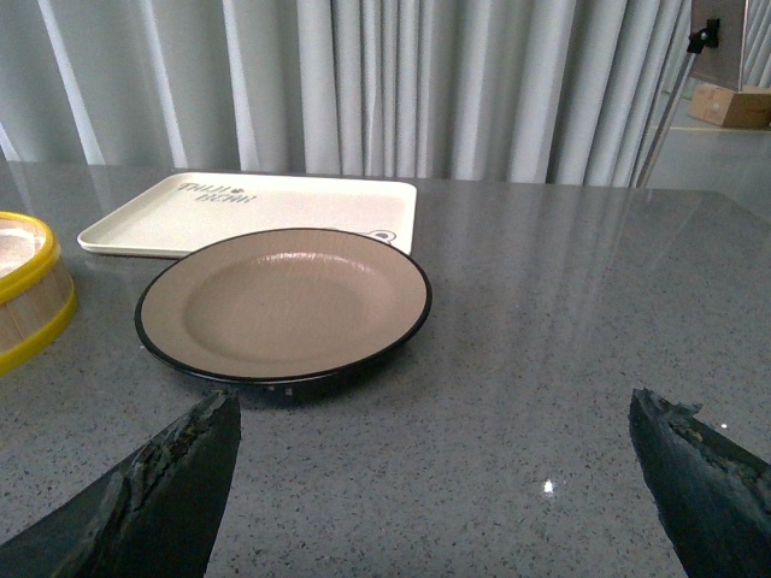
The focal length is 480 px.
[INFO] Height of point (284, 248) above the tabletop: 0.04 m
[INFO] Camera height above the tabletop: 0.24 m
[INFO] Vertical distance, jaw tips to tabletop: 0.17 m
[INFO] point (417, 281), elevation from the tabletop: 0.05 m
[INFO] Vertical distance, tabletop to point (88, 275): 0.00 m
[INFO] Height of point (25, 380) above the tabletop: 0.00 m
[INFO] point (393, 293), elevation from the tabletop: 0.04 m
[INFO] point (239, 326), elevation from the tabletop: 0.02 m
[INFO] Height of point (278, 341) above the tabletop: 0.02 m
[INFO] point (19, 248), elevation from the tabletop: 0.05 m
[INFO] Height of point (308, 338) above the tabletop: 0.02 m
